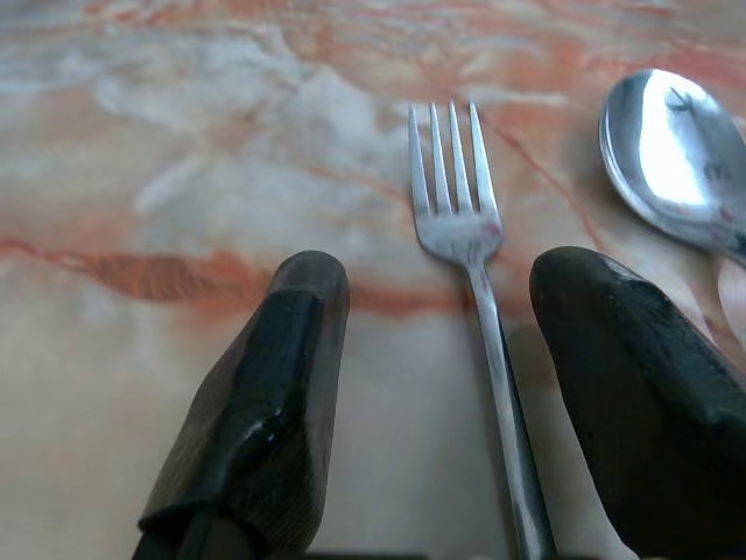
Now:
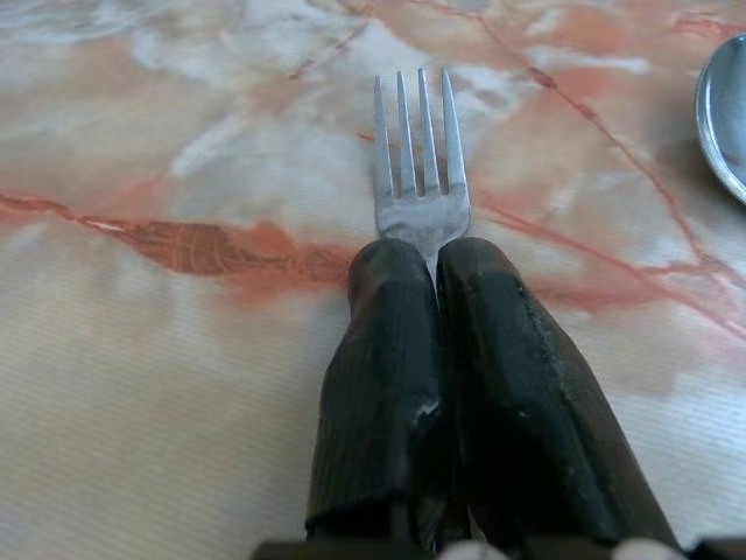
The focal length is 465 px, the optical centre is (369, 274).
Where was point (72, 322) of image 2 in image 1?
[38, 352]
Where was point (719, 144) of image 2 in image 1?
[619, 166]
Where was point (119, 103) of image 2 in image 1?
[84, 147]
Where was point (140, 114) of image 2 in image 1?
[104, 157]
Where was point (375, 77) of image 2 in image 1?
[323, 116]
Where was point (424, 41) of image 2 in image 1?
[369, 82]
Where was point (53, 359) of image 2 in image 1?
[18, 388]
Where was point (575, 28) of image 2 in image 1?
[503, 68]
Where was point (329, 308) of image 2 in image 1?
hidden
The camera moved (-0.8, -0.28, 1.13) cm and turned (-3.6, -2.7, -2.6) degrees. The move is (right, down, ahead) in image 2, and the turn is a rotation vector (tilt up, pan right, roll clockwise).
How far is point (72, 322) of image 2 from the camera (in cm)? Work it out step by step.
In image 1: (38, 352)
Lens distortion: small
Without the rotation = (38, 352) rotated by (3.6, 2.7, 2.6) degrees = (70, 306)
Shift in y = 306 - 322 = -16 px
Pixels from centre = 306 - 274 = 32 px
Depth = (focal length × move down - pixels from centre × move ahead) / shift = (465 × (-0.28) - 32 × 1.13) / (-16) = (-130.2 - 36.16) / (-16) = -166.36 / (-16) = 10.4 cm
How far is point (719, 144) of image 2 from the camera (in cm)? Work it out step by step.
In image 1: (619, 166)
Lens distortion: small
Without the rotation = (619, 166) rotated by (3.6, 2.7, 2.6) degrees = (658, 144)
Shift in x = 658 - 719 = -61 px
Pixels from centre = 658 - 369 = 289 px
Depth = (focal length × move right - pixels from centre × move ahead) / shift = (465 × (-0.8) - 289 × 1.13) / (-61) = (-372 - 326.57) / (-61) = -698.57 / (-61) = 11.5 cm
